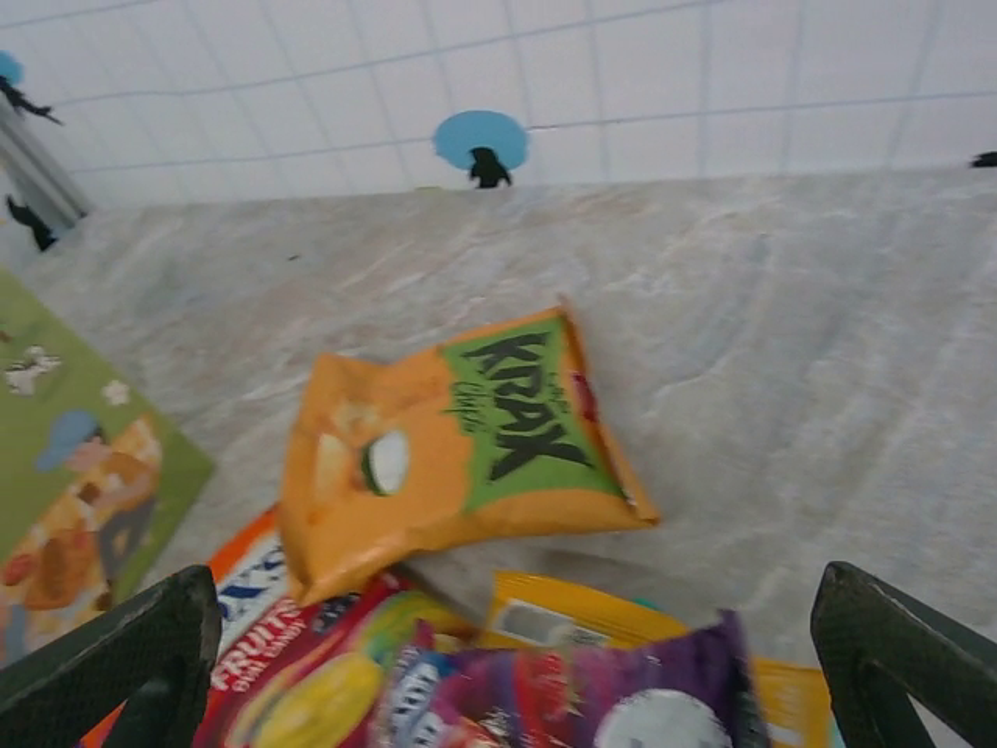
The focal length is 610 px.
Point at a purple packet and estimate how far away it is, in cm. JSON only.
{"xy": [679, 692], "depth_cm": 16.7}
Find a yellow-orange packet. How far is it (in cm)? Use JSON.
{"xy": [472, 440], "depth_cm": 29.3}
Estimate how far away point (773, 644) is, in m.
0.244
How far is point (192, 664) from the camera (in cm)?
8.7
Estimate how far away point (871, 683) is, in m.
0.081
